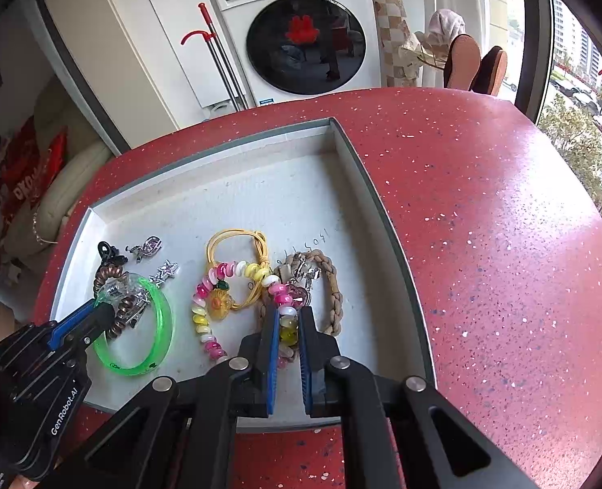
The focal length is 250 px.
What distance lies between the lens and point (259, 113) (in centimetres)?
30.0

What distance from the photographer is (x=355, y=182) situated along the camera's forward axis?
170 millimetres

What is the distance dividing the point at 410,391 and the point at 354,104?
303 millimetres

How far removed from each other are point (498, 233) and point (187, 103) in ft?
3.799

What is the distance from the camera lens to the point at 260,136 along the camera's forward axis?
19.9 centimetres

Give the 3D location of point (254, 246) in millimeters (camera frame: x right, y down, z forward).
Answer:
(-32, 1, 171)

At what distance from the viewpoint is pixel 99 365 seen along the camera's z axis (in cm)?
13.8

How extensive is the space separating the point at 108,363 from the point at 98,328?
29mm

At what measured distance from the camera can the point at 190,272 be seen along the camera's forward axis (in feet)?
0.557

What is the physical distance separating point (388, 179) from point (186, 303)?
18.0 cm

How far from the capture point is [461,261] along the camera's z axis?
14.1 cm

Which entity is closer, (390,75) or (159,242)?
(159,242)

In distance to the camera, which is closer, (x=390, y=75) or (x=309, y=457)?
(x=309, y=457)

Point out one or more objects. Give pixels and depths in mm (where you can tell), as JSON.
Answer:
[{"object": "yellow cord tie", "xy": [236, 236]}, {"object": "grey tray", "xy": [377, 202], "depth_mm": 136}, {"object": "red table", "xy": [495, 239], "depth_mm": 143}, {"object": "pink-yellow-white coil bracelet", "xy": [203, 320]}, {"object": "green bangle", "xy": [163, 320]}, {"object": "braided tan bracelet", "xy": [333, 287]}]

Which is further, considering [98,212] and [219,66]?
[219,66]

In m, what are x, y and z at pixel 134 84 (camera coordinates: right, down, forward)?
(-0.581, -0.585, 0.602)

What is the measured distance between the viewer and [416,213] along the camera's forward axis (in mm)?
168

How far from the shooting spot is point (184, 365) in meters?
0.132
